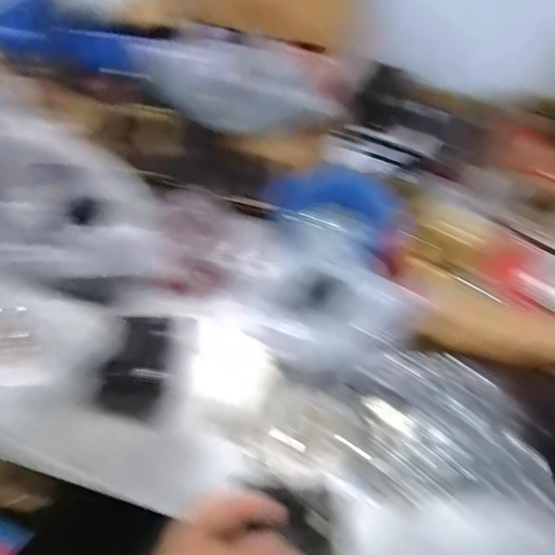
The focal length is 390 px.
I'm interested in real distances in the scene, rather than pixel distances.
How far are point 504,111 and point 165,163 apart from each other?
0.556 m

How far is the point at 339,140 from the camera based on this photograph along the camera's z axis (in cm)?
63.1

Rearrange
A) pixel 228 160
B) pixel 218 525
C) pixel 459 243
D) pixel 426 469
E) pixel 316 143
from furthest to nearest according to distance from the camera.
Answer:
pixel 316 143 > pixel 228 160 > pixel 459 243 > pixel 426 469 > pixel 218 525

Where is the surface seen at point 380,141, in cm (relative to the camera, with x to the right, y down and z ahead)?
(17.3, -22.8, 65.2)

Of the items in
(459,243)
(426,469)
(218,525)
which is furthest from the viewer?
(459,243)

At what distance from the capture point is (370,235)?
0.532m

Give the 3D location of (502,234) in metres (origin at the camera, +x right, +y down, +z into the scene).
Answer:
(0.280, -0.054, 0.482)

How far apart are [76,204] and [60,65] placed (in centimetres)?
55.7

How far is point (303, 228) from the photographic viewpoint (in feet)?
1.794

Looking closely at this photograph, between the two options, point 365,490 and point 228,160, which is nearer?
point 365,490

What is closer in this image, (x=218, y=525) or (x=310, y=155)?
(x=218, y=525)

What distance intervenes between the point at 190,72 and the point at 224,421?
1.407ft

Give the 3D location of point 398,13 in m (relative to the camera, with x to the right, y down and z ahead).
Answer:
(0.467, -1.024, 1.503)

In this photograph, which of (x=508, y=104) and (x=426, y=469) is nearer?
(x=426, y=469)

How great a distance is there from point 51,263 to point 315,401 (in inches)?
12.02

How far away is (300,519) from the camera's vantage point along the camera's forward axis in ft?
0.871

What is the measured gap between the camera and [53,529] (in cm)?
52.4

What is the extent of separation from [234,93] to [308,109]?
117 mm

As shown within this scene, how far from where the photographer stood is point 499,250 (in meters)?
0.486

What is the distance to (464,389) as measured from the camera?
0.392 meters

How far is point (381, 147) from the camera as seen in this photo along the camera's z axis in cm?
64.5

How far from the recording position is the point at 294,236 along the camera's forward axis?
533mm

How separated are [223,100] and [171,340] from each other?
33.0 centimetres
